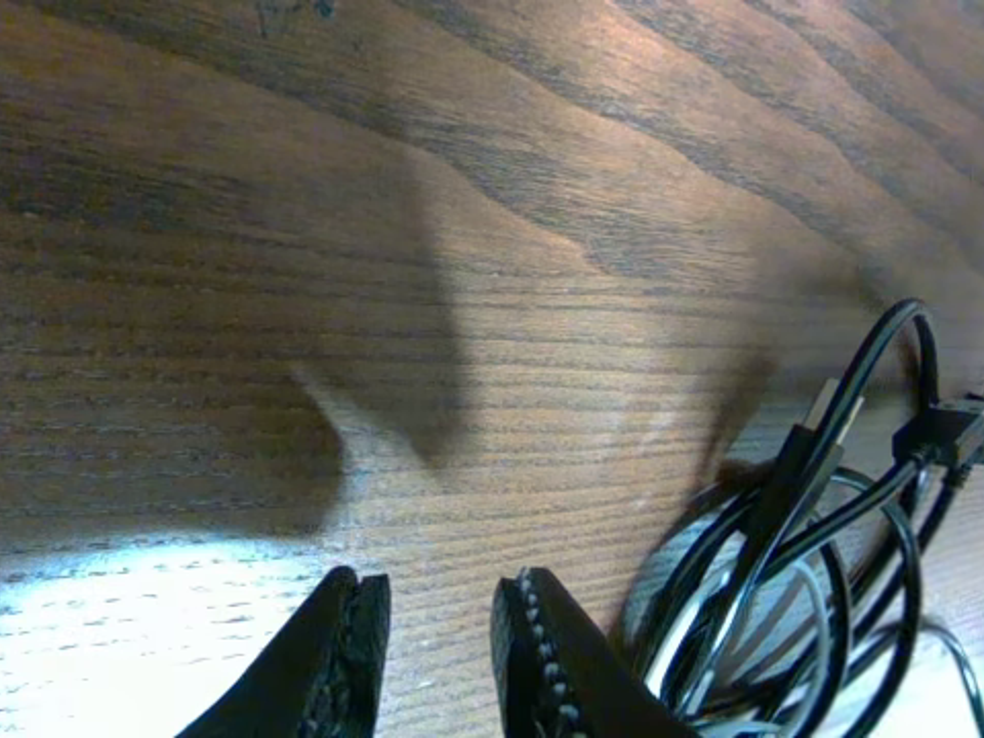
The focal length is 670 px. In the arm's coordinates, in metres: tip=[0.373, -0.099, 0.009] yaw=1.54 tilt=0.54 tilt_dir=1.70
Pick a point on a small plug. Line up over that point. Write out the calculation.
Small plug: pixel (960, 429)
Going straight down, the gripper lands at: (378, 538)
Error right in the image ≈ 0.149 m
Error up in the image ≈ -0.006 m, ignoring height (the point only appears above the landing spot because of the viewpoint)
Image right, in the arm's axes = (cos(yaw), sin(yaw)) = (cos(1.54), sin(1.54)) = (0.031, 1.000)
Image up, in the arm's axes = (-sin(yaw), cos(yaw)) = (-1.000, 0.031)
Move = error right · image right + error up · image up = 0.149 · (0.031, 1.000) + (-0.006) · (-1.000, 0.031) = (0.011, 0.149) m
Goal = tip + move = (0.373, -0.099) + (0.011, 0.149) = (0.384, 0.050) m
Distance to move = √(0.011² + 0.149²) = 0.149 m
Lined up before moving (within 0.02 m)? 0.149 ≥ 0.02, so no
